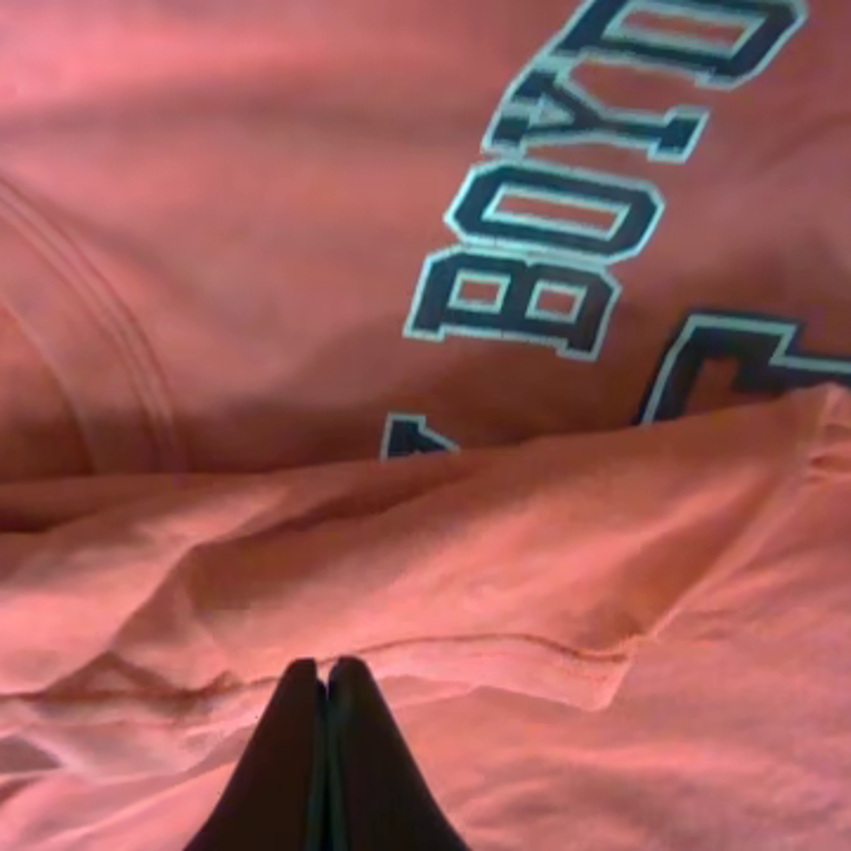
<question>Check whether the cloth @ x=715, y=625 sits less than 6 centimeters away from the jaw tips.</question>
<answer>No.</answer>
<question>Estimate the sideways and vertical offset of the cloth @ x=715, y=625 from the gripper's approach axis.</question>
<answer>Right by 9.6 centimeters, then down by 5.7 centimeters.</answer>
